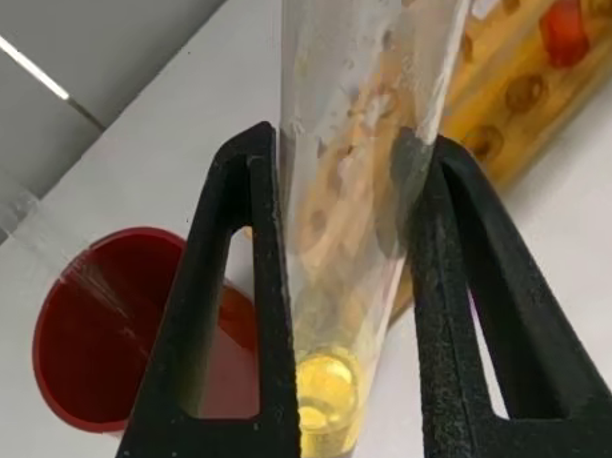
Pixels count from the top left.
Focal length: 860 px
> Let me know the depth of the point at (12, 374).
approximately 46.0 cm
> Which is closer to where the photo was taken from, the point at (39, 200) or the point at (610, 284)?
the point at (610, 284)
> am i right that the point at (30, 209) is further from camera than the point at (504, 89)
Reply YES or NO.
YES
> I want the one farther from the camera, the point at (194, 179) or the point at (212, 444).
the point at (194, 179)
